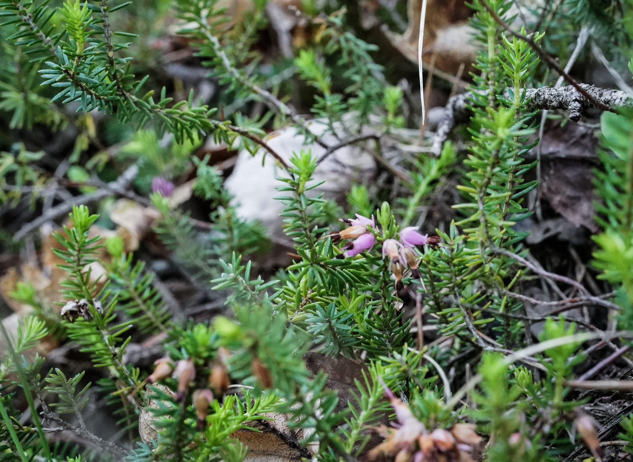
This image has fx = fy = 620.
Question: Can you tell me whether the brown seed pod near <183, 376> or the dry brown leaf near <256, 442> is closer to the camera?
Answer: the brown seed pod

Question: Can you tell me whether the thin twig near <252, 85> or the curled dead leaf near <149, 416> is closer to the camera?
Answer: the curled dead leaf

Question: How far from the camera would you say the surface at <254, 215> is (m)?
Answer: around 0.197 m

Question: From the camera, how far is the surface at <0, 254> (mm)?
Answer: around 230 mm

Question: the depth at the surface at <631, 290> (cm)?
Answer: around 8.9 cm

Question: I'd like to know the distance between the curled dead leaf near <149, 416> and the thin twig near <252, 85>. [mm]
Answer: around 92 mm

